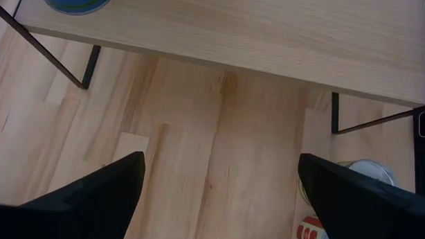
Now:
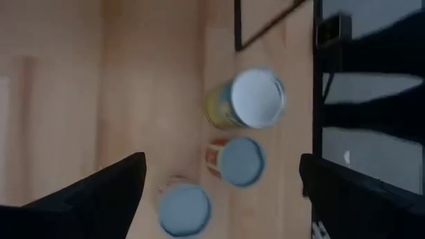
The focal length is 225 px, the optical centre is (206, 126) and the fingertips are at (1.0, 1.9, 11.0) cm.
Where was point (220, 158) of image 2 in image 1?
out of view
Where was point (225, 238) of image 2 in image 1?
out of view
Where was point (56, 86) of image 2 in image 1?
[179, 149]
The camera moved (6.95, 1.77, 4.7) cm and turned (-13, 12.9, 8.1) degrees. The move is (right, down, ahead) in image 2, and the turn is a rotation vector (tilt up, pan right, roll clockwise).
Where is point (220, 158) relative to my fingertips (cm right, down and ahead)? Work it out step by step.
Same point in image 1: out of view, so can't triangulate
Estimated depth ≈ 28.1 cm
Right of the camera = (x - centre x) * depth / focal length = (220 - 206) * 28.1 / 225 = 1.7 cm
Down from the camera = (y - centre y) * depth / focal length = (158 - 126) * 28.1 / 225 = 4.0 cm
From the fingertips = (right, down, depth) - fingertips = (1.7, 4.0, 28.1) - (1.0, 1.9, 11.0) = (0.7, 2.1, 17.1) cm
Would the fingertips close on that exact spot? no
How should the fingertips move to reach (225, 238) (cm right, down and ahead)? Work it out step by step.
Same point in image 1: out of view, so can't triangulate
Estimated depth ≈ 33.0 cm
Right of the camera ≈ 2.8 cm
Down from the camera ≈ 16.6 cm
From the fingertips = (right, down, depth) - fingertips = (2.8, 16.6, 33.0) - (1.0, 1.9, 11.0) = (1.8, 14.7, 22.0) cm
Would the fingertips close on that exact spot? no
